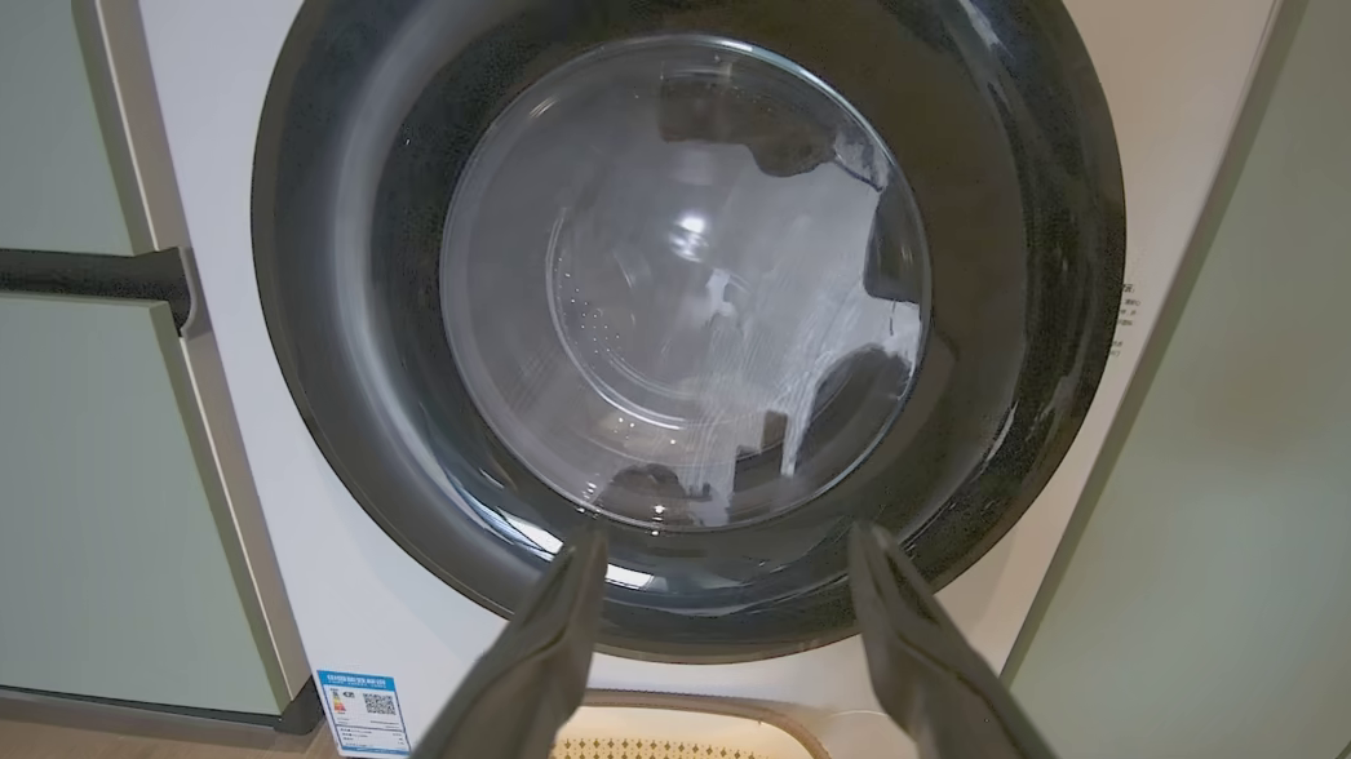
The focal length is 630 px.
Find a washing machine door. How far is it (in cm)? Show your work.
Pixel: (332, 425)
Edge pixels: (270, 331), (1112, 331)
Size in pixels = 1112 - 270 = 842 px
Physical size ~ 46.2 cm
Distance from the camera = focal length * physical size / size in pixels = 630 * 46.2 / 842 = 34.6 cm
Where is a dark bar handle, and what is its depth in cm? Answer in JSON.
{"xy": [35, 270], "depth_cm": 37.1}
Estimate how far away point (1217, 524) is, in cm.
46.0
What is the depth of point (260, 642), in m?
0.517
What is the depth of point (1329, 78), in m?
0.315
